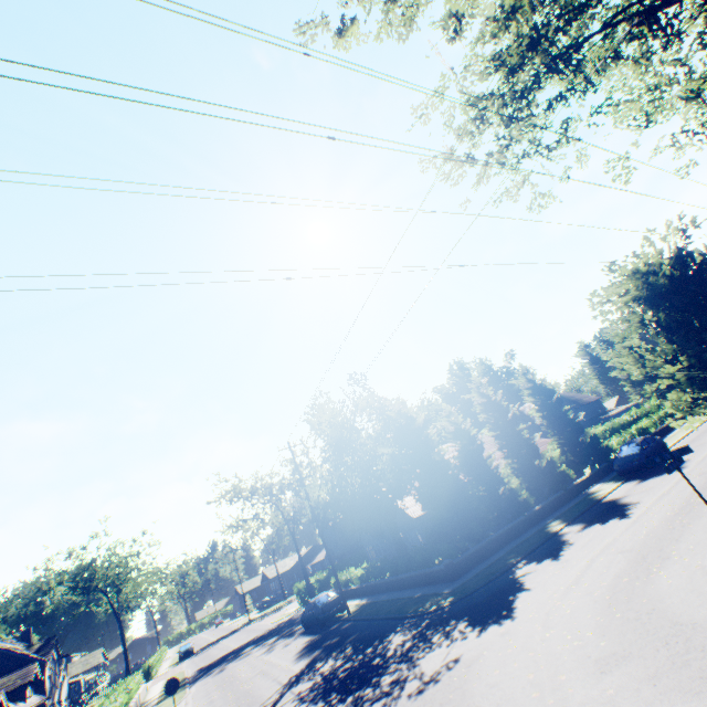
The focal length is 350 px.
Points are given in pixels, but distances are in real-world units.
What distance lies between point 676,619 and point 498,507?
55.0 ft

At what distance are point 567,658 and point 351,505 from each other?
19.2 metres

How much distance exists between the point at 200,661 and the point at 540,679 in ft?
147

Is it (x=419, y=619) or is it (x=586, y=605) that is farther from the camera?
(x=419, y=619)

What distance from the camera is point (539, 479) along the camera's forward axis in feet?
80.4

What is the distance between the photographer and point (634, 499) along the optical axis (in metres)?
16.7

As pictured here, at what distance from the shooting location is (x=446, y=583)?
18.1 m

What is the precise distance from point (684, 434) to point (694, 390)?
2936cm

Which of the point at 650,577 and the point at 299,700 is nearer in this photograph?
the point at 650,577

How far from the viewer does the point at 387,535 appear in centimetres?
4197

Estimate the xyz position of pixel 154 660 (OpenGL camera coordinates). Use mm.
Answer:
(-24925, -38319, -44188)

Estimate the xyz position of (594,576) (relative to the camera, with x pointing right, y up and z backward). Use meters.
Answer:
(7.26, -6.70, -10.63)

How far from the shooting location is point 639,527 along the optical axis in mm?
12859

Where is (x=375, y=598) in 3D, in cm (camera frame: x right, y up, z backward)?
(145, -1644, -2375)

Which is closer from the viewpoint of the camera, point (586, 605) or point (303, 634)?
point (586, 605)

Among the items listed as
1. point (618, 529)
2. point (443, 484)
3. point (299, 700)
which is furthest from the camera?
point (443, 484)

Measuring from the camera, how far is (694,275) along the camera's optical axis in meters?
6.64

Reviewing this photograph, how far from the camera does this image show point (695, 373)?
6062 millimetres

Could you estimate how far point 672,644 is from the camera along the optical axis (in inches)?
248

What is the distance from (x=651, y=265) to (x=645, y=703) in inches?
296

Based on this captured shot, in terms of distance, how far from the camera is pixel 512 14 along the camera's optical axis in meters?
10.1

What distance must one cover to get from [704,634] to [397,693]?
7.32 meters

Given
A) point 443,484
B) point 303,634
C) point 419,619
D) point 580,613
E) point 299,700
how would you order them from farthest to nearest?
point 303,634 → point 443,484 → point 419,619 → point 299,700 → point 580,613
